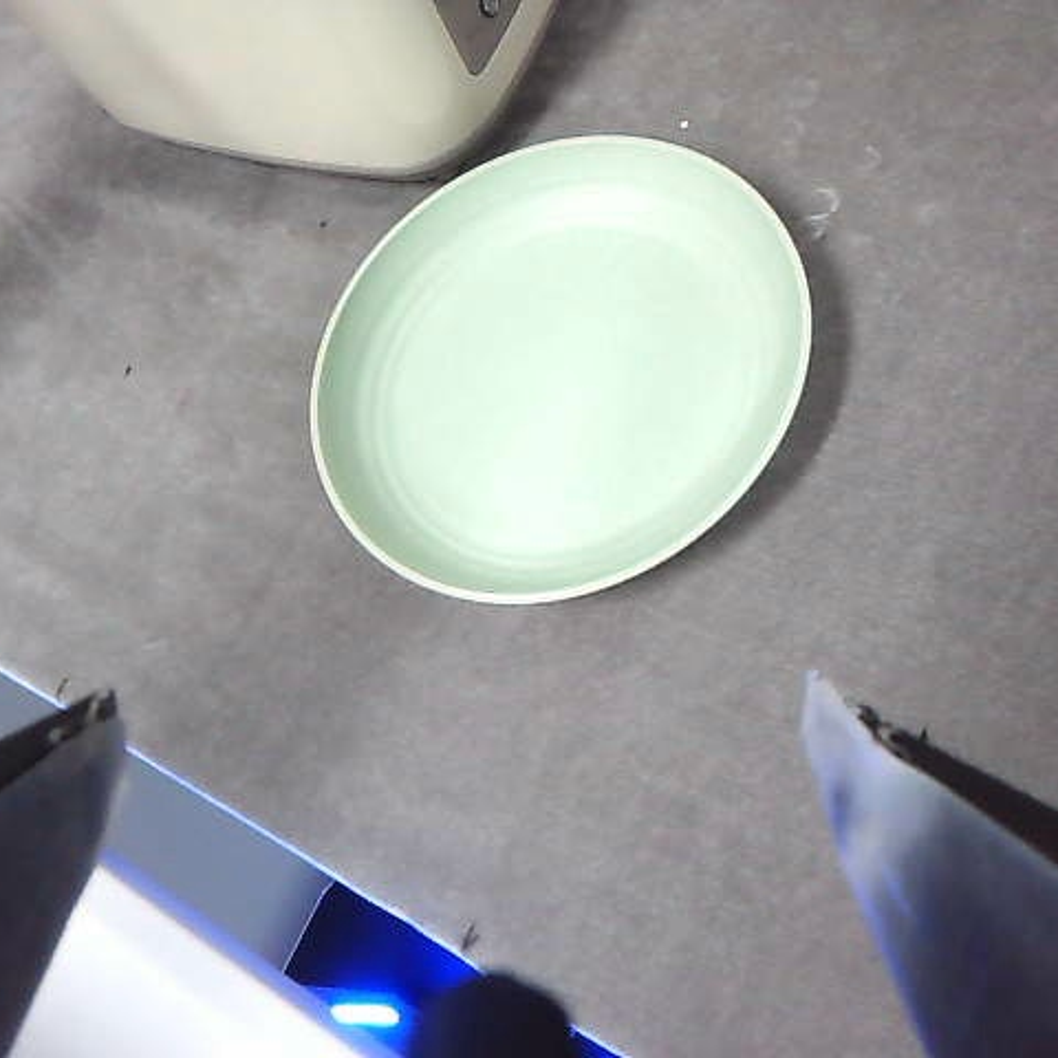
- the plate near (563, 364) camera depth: 0.394 metres.
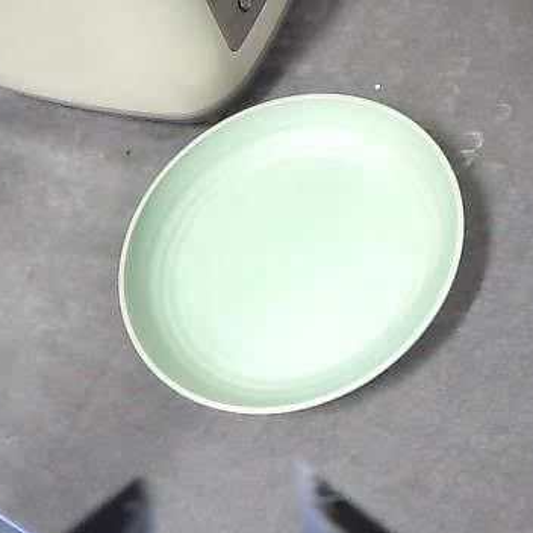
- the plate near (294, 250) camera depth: 0.393 metres.
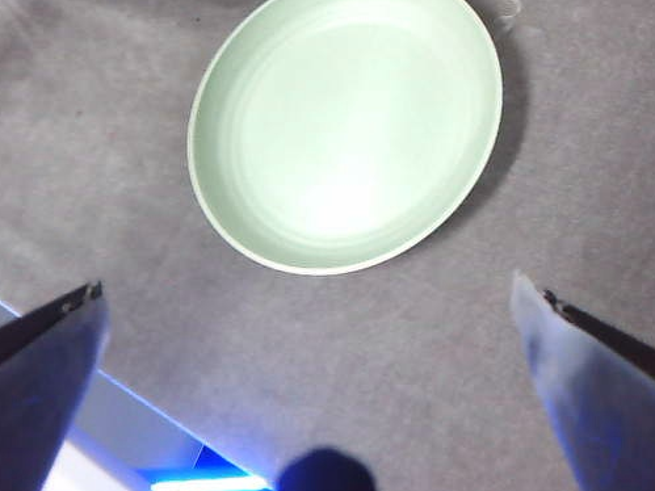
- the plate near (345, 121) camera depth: 0.366 metres.
